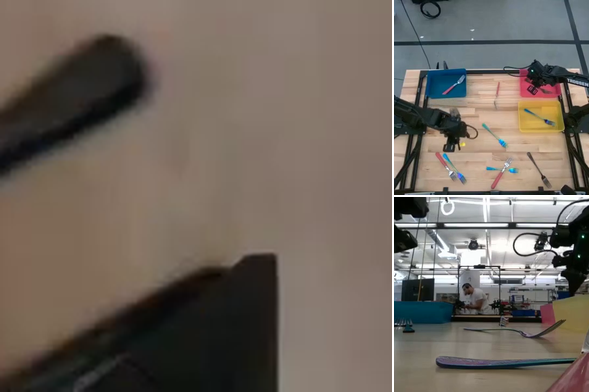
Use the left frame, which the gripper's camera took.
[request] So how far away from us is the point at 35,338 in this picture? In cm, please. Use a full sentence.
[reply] The depth of the point at 35,338 is 21.6 cm.
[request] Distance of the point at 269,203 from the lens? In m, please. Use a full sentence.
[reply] The point at 269,203 is at a depth of 0.214 m.
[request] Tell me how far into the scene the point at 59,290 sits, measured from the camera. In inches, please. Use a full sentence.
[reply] The point at 59,290 appears at a camera distance of 8.5 in.
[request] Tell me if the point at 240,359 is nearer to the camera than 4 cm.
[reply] No.
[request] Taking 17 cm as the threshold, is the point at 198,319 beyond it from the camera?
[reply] No.
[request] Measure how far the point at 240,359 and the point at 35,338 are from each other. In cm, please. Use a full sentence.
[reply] The straight-line distance between the point at 240,359 and the point at 35,338 is 14.6 cm.
